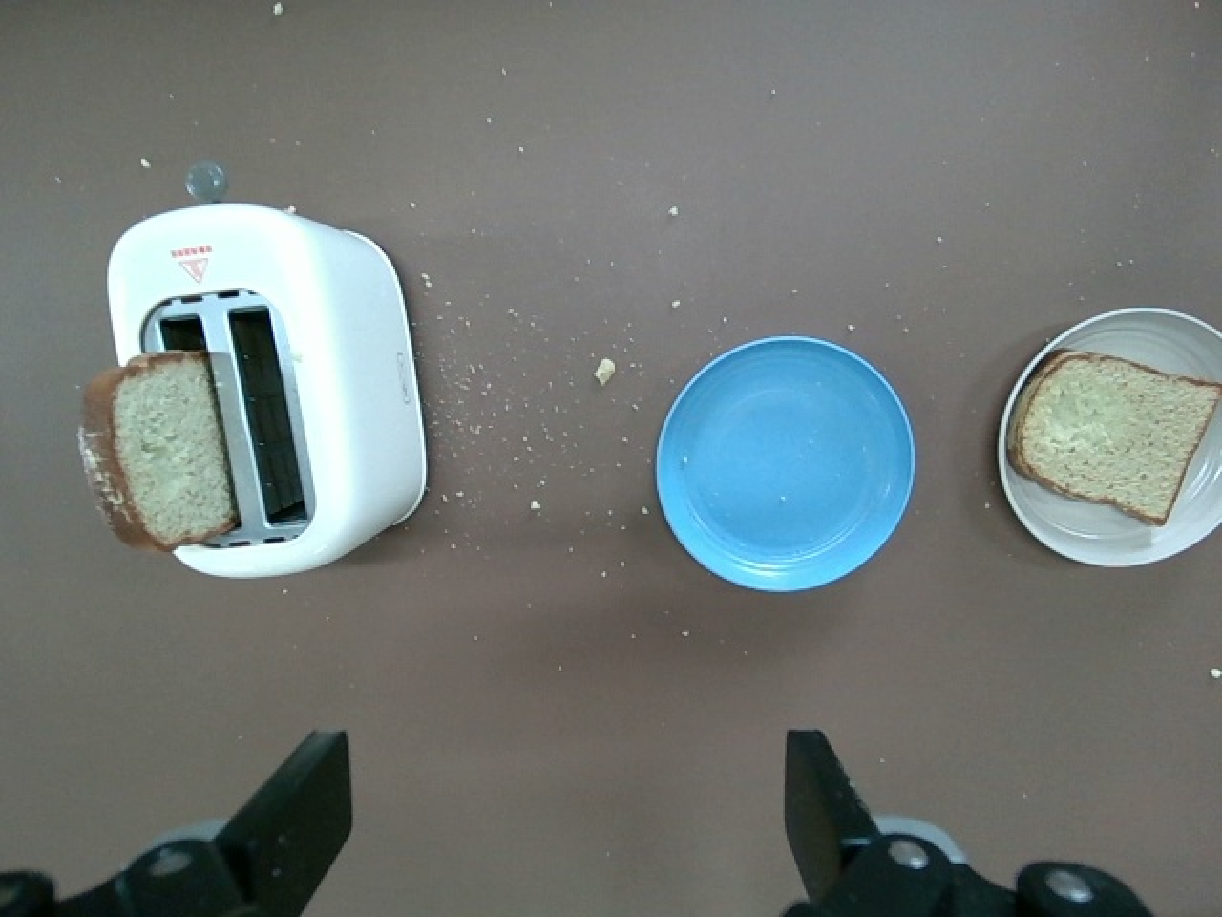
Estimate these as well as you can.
(1) What's the z-distance of the blue plate seen at (787,453) from the camera? Answer in a sentence.
Solution: Relative to the camera, the blue plate seen at (787,453) sits at a depth of 57.9 cm.
(2) Teleop here, how wide is the blue plate seen at (787,453) so I can set the jaws? Answer in a sentence.
Solution: For the blue plate seen at (787,453), the width is 19.4 cm.
(3) How far does the toaster seen at (291,300) lie from the point of view of this shot? Answer in a sentence.
Solution: From the lens, the toaster seen at (291,300) is about 42.0 cm away.
